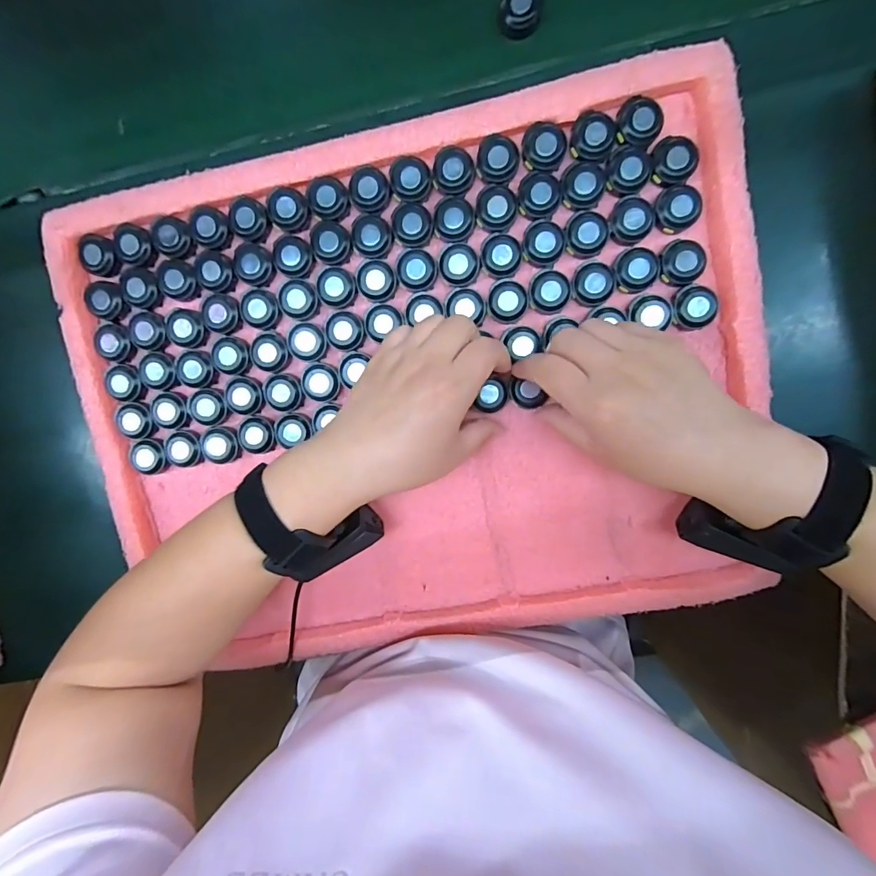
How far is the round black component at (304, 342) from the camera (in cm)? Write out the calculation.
Opposite edges: (287, 343), (326, 343)
True size ≈ 2.9 cm
Size in the image = 326 - 287 = 39 px
Focal length ≈ 430 px
Distance from the camera = focal length · true size / size in the image = 430 · 2.9 / 39 = 32.0 cm
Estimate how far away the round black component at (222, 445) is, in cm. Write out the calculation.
Opposite edges: (201, 446), (239, 447)
True size ≈ 3.1 cm
Size in the image = √((239 - 201)² + (447 - 446)²) = 38 px
Distance from the camera = focal length · true size / size in the image = 430 · 3.1 / 38 = 35.1 cm
